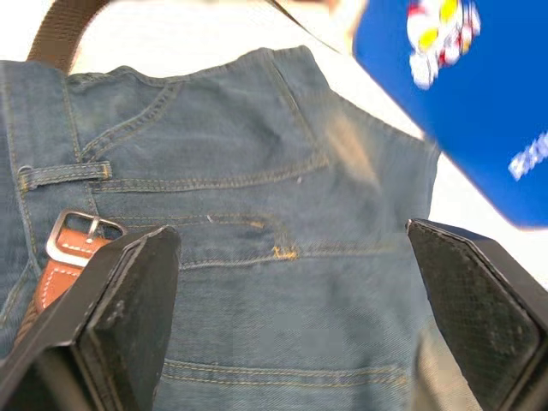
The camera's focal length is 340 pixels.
The buckle seen at column 53, row 239 appears at a camera distance of 18.4 cm.
Measured from the camera, the spot at column 70, row 193 is 21.6 cm away.
The distance from the spot at column 70, row 193 to the buckle seen at column 53, row 239 is 4.2 cm.
